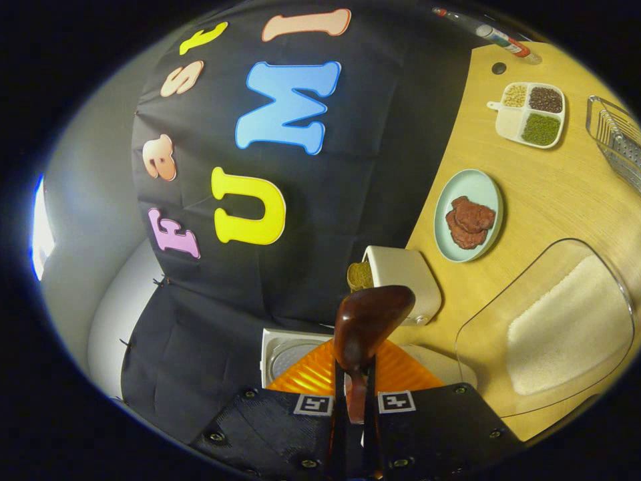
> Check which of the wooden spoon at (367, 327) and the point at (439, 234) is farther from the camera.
the point at (439, 234)
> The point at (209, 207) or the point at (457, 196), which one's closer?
the point at (457, 196)
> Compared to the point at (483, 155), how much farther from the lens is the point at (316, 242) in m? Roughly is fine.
0.48m
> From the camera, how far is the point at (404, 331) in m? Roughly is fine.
0.58m
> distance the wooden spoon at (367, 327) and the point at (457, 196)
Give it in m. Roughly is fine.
0.46m
